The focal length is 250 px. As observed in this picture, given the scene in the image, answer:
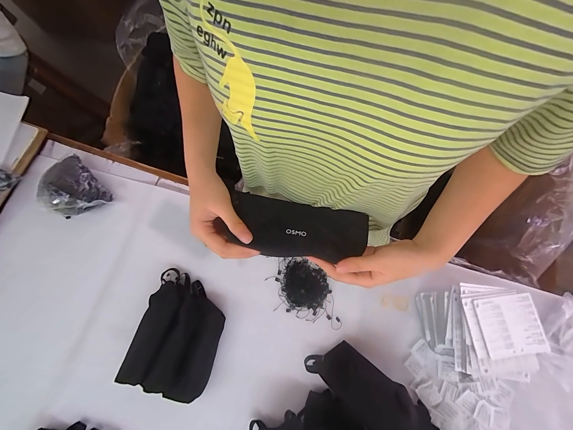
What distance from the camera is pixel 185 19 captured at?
0.778ft

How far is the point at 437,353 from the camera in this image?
20.07 inches

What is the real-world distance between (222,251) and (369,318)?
0.382 m

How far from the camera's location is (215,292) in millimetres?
559

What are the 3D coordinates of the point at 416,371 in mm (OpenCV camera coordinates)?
(260, 312, 501)

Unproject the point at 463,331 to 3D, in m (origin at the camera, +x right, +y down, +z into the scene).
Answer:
(0.296, 0.195, 0.419)

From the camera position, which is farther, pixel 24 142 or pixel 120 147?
pixel 120 147

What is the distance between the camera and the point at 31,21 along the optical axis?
1744mm

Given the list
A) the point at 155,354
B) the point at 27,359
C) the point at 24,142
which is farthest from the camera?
the point at 24,142

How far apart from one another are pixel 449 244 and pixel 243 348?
435mm

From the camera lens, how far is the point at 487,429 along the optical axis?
47.4 cm

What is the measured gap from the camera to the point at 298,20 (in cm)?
17.1

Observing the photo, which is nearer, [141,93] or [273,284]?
[273,284]

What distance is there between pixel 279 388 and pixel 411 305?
1.055 feet

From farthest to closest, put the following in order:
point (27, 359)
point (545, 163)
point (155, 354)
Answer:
point (27, 359)
point (155, 354)
point (545, 163)

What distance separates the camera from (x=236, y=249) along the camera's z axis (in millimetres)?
314

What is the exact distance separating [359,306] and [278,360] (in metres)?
0.205

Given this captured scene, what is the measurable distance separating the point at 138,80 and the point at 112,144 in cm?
27.1

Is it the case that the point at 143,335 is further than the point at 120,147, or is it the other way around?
the point at 120,147

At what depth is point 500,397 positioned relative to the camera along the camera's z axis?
485 mm

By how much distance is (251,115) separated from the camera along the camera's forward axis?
22.1 centimetres

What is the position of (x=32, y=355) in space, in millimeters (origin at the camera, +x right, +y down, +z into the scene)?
(-549, 303, 541)

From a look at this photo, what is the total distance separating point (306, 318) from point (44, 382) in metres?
0.570
